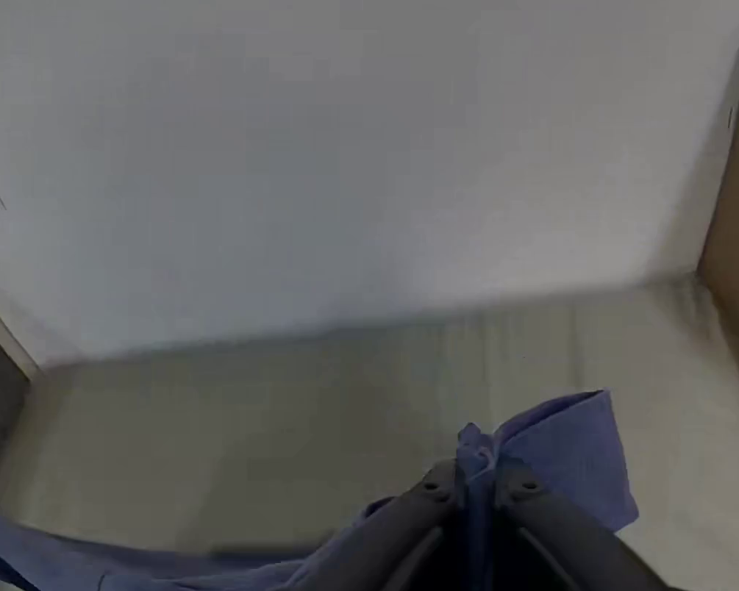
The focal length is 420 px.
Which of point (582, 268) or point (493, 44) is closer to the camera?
point (493, 44)

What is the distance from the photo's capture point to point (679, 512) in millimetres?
328

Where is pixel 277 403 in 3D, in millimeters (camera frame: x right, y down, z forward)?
(-140, 157, 604)

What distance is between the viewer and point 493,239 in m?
0.591

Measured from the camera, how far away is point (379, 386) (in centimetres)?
58.4

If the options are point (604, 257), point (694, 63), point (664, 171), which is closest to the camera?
point (694, 63)

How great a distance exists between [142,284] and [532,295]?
2.197 feet

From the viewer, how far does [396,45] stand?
0.431 m

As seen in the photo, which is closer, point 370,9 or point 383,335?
point 370,9

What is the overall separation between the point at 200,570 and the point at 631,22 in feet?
2.800

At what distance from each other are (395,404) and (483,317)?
0.668 feet

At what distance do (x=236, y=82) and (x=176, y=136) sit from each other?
115 mm

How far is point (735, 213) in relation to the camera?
45.8 cm

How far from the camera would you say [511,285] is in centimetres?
64.3

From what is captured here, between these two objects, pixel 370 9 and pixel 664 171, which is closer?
pixel 370 9

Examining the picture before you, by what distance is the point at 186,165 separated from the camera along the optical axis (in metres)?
0.540

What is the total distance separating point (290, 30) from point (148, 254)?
1.351ft

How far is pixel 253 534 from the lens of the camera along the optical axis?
45.4 centimetres

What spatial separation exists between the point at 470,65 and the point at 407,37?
3.27 inches

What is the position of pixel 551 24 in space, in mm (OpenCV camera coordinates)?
(194, -324, 390)

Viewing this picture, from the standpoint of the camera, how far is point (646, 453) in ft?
1.297

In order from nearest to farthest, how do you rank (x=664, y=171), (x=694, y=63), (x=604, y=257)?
(x=694, y=63)
(x=664, y=171)
(x=604, y=257)

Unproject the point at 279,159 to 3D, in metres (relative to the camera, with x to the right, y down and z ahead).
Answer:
(-0.124, -0.175, 0.532)
